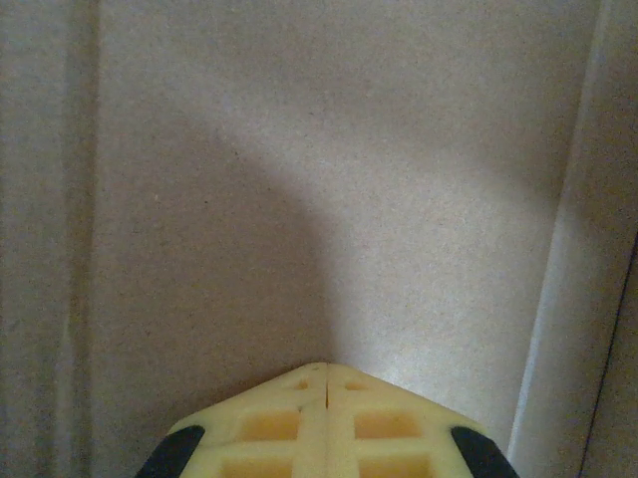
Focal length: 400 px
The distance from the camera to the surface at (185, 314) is 7cm.
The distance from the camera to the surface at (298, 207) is 8cm.
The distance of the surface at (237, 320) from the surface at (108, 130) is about 4cm.
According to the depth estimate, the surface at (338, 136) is 9cm from the camera.
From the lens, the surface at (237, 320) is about 8cm away.
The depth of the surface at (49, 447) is 7cm.
